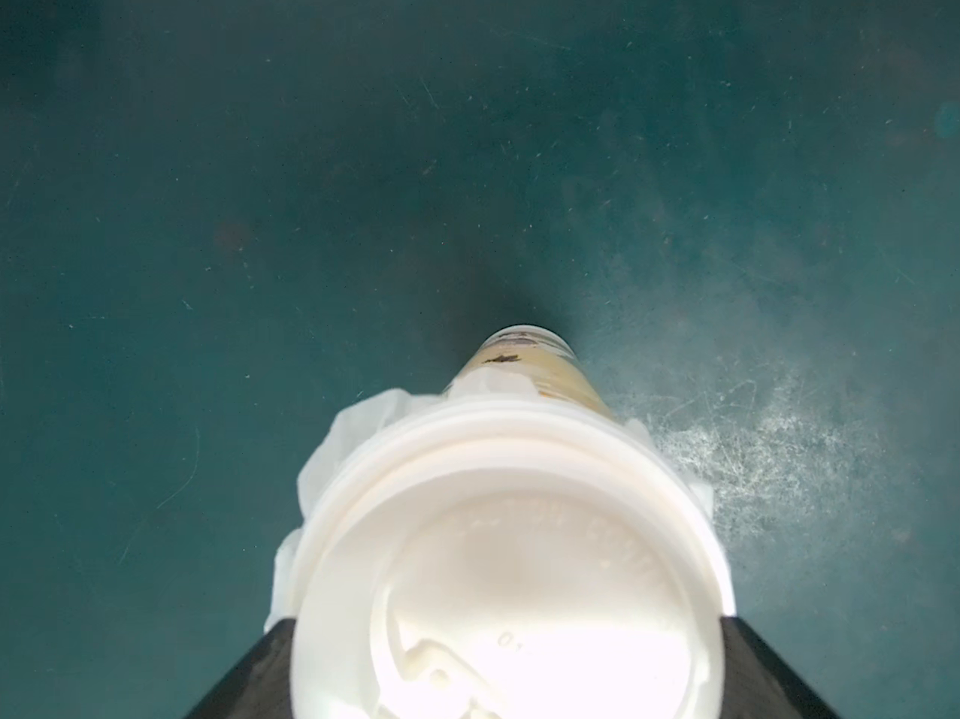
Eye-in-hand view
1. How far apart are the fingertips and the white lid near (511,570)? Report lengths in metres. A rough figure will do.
0.02 metres
